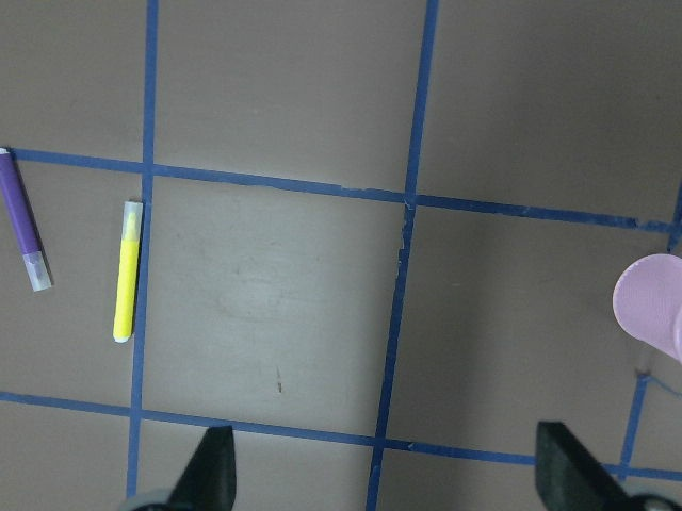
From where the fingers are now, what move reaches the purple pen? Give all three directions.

314 millimeters to the left, 75 millimeters up and 297 millimeters forward from the fingertips.

